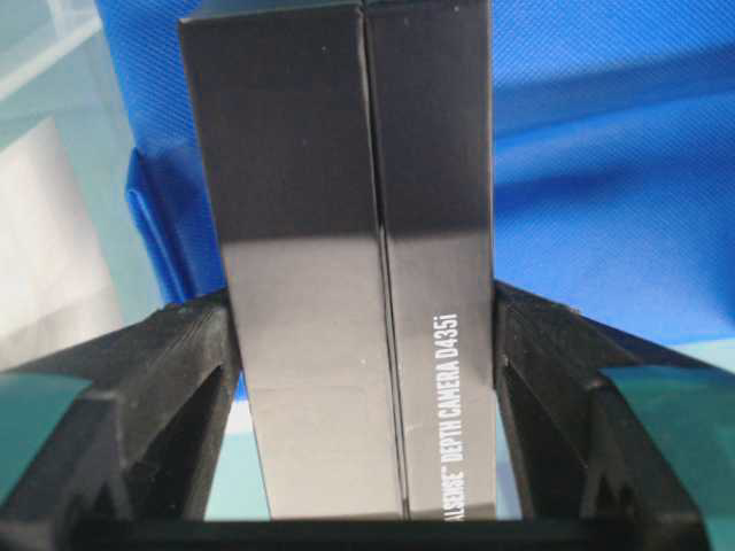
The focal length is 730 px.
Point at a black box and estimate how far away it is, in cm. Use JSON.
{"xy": [427, 45], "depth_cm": 12.1}
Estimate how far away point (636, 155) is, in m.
0.232
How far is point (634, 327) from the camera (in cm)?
26.0
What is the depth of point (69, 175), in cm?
16.8
